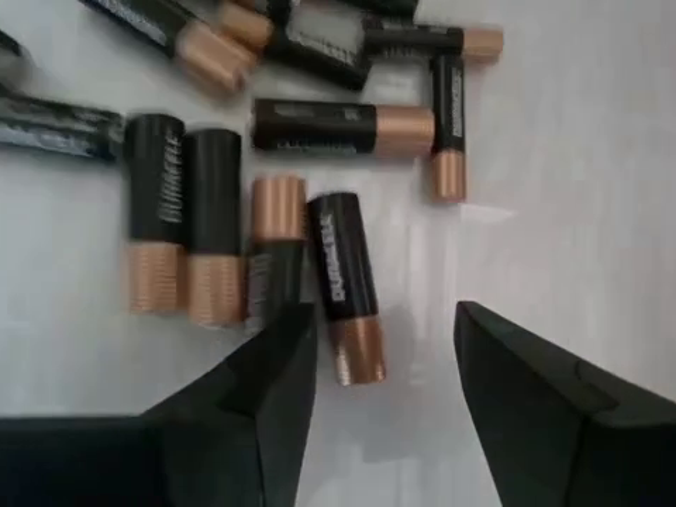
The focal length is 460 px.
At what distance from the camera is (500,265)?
0.13 meters

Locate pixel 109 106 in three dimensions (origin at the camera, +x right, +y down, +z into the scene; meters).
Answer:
(-0.060, -0.039, 0.119)

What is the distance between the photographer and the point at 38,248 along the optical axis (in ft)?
0.37

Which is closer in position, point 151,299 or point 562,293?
point 151,299

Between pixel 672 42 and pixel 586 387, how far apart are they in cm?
15.4

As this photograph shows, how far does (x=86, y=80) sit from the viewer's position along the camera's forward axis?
119 mm

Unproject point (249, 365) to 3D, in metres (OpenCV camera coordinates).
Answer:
(-0.014, 0.018, 0.074)

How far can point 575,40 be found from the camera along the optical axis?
0.15m

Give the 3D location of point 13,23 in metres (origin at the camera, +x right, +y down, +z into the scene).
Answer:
(-0.084, -0.060, 0.118)

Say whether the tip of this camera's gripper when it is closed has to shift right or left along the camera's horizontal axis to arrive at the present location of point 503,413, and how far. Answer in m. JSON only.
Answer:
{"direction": "right", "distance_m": 0.018}

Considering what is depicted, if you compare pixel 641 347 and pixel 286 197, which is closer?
pixel 286 197

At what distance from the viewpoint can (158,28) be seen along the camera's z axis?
11.3cm

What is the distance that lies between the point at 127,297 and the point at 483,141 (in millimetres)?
109

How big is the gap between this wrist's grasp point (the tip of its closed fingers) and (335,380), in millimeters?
22

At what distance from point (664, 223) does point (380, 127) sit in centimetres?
10.1

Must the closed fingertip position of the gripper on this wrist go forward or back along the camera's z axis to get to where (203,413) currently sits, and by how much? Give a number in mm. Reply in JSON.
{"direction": "back", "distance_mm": 50}

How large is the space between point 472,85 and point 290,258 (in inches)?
3.16

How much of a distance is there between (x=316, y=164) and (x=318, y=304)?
39 mm

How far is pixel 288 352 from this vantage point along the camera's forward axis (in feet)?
0.26

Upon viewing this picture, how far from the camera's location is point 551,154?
142 millimetres

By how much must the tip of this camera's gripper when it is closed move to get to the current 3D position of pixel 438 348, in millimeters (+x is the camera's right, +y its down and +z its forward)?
(16, 9, 17)

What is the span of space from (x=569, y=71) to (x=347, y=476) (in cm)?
14.1

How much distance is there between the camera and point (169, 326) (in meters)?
0.11

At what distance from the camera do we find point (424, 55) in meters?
0.13

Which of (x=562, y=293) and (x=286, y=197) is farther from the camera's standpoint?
(x=562, y=293)
